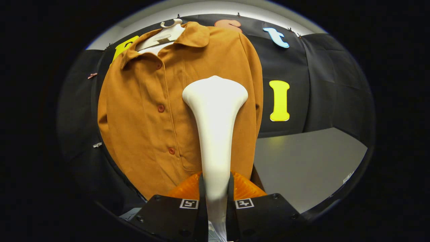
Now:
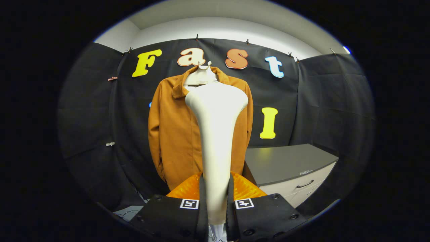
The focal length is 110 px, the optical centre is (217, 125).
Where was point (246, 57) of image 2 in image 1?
[239, 27]
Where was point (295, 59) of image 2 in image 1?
[297, 35]
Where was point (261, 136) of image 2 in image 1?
[272, 118]
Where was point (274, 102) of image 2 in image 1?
[283, 74]
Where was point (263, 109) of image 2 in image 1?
[271, 83]
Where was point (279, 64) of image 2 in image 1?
[281, 35]
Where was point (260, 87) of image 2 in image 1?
[263, 57]
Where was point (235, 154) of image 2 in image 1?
[234, 157]
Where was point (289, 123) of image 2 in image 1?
[304, 101]
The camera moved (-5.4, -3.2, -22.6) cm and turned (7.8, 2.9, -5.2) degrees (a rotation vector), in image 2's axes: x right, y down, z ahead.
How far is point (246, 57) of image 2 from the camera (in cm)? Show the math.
Match in image 1: (239, 27)
Lens distortion: too large to triangulate
Depth ≈ 76.9 cm
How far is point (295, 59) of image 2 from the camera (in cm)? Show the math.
Match in image 1: (297, 35)
Lens distortion: too large to triangulate
Depth ≈ 81.0 cm
